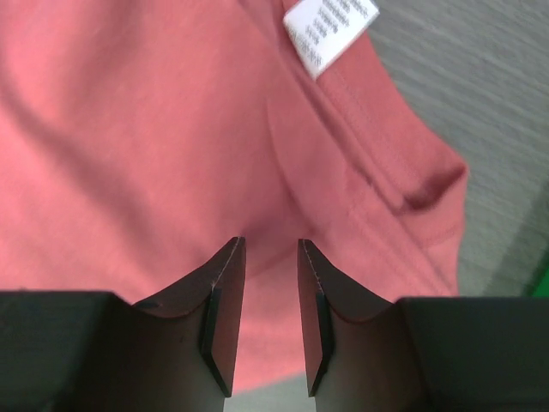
camera to the white label distance pls
In inches, please. If it isn't there, say 'null'.
5.3 inches
